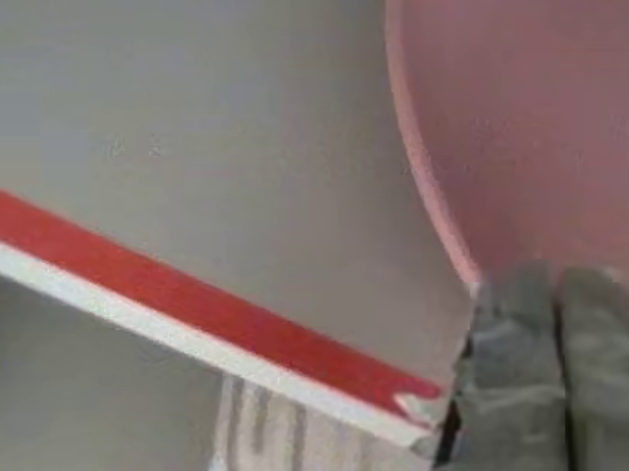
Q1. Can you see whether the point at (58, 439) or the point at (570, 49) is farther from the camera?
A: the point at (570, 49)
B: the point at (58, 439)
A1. B: the point at (58, 439)

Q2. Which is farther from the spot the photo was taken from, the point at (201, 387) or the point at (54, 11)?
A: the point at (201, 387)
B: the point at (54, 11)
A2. A: the point at (201, 387)

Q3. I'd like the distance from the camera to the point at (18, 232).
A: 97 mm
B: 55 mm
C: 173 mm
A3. C: 173 mm

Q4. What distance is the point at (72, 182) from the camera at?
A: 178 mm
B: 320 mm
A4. A: 178 mm

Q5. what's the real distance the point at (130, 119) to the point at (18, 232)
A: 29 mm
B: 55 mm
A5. A: 29 mm

